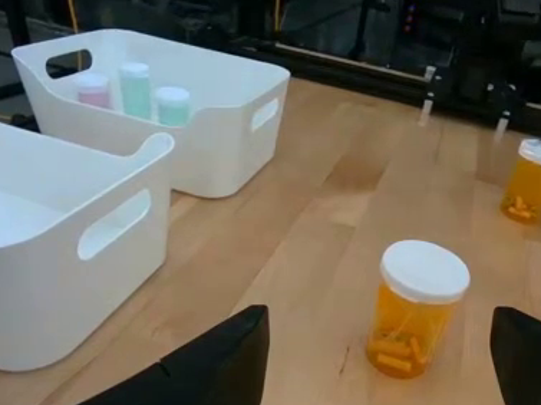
Is the small pinkish bottle at 92,82 within a radius of 90 centimetres around the gripper fingertips? Return JSON.

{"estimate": true}

